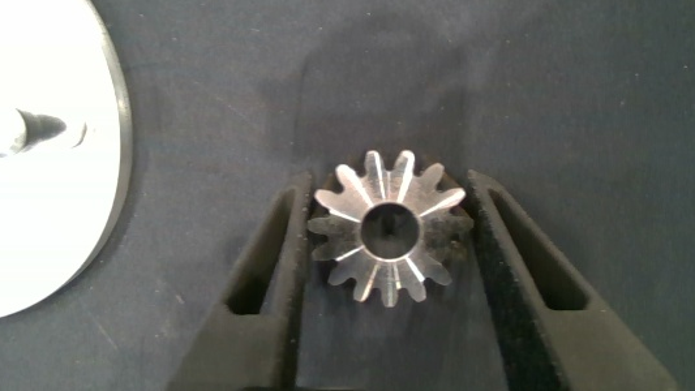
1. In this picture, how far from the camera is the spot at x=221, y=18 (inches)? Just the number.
4.8
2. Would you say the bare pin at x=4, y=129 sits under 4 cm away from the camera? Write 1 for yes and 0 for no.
0
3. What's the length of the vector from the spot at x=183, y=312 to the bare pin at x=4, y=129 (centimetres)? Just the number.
7.5
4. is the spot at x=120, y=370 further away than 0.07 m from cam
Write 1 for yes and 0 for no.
1
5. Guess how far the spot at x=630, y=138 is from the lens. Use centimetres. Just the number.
12.2
